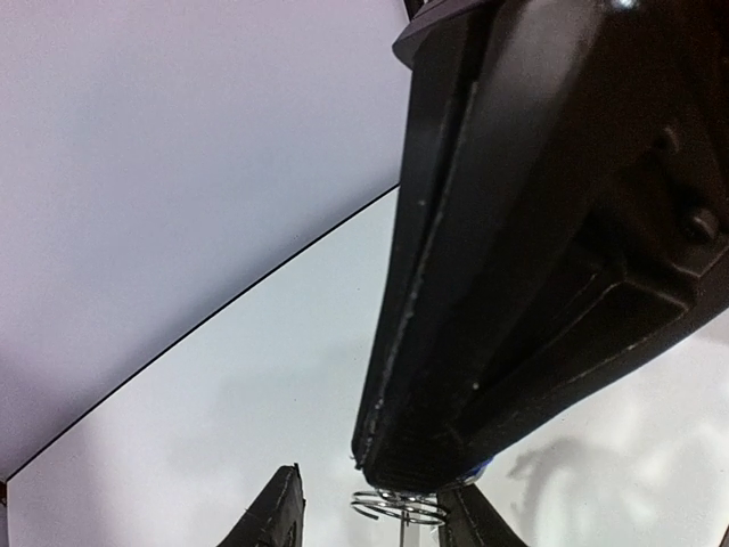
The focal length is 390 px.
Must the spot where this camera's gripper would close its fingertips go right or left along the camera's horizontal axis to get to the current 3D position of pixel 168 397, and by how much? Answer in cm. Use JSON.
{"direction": "left", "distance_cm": 27.4}

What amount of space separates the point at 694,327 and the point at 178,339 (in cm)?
69.3

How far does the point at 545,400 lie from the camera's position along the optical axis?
0.205 feet

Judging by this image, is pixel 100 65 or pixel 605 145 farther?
pixel 100 65

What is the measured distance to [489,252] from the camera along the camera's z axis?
0.139ft

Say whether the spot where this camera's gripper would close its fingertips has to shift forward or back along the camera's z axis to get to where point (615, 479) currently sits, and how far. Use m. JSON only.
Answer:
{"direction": "forward", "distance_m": 0.162}

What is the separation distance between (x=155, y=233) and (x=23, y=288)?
9.15 inches

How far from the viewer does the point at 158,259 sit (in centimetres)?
56.3

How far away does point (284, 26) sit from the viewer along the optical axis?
54.4 centimetres

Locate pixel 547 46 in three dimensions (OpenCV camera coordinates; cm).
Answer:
(2.0, -2.4, 3.3)

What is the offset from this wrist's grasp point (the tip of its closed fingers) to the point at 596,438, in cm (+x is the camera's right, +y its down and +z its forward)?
(21.9, 9.5, 19.8)

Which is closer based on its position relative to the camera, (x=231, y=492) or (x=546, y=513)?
(x=546, y=513)

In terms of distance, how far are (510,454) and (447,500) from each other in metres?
0.292

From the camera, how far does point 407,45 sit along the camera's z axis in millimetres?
74

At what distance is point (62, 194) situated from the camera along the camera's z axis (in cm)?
43.6

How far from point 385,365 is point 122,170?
1.857 ft

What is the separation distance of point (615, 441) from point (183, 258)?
24.66 inches

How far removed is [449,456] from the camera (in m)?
0.063

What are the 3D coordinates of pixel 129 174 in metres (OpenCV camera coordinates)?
(-0.327, -0.145, 0.490)

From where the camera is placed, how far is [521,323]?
7.7cm

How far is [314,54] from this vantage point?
59.5cm

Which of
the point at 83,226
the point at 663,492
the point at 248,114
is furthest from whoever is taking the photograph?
the point at 248,114

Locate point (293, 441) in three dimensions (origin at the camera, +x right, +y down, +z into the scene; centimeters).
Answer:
(-6.7, 18.1, 39.6)

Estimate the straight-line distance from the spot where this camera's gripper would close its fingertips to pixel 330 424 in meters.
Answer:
0.328

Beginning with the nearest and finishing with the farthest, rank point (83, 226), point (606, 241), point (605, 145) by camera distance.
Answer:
point (605, 145) < point (606, 241) < point (83, 226)

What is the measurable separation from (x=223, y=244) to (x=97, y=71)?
345 millimetres

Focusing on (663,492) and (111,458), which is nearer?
(663,492)
